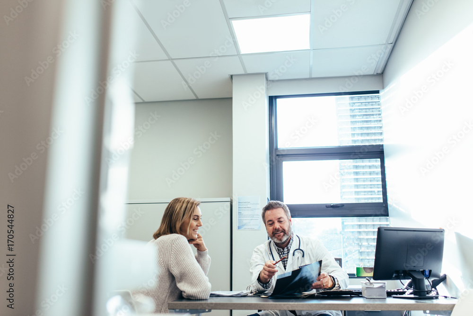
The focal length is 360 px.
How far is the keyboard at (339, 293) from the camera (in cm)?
174.5
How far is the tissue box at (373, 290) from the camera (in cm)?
166.5
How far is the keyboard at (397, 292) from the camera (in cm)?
188.4
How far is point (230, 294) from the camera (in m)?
1.855
